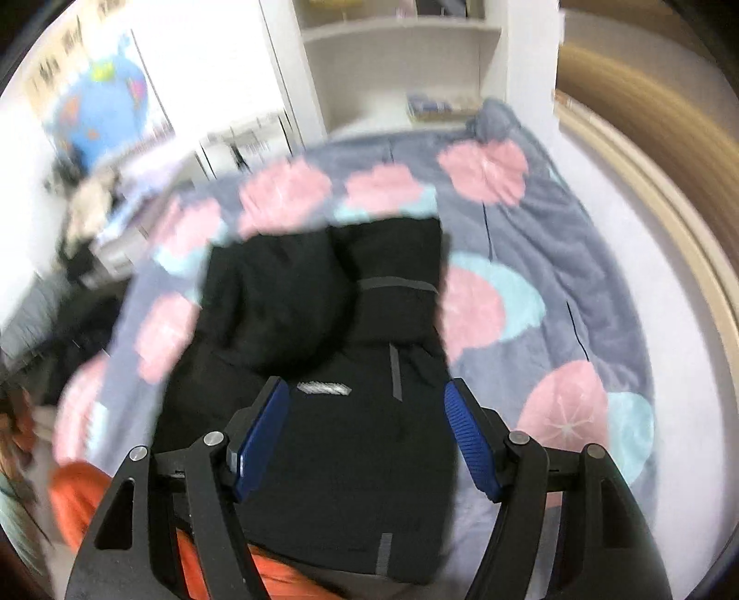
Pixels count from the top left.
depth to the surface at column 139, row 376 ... 483 millimeters
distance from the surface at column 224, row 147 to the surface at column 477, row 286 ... 978 millimeters
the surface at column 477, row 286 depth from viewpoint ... 475 millimeters
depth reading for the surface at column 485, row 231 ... 537 millimeters
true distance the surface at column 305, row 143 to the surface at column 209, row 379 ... 737 millimeters
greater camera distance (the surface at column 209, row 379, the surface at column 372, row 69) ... the surface at column 372, row 69
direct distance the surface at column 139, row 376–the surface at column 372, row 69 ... 1131 millimeters
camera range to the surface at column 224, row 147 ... 832 millimeters
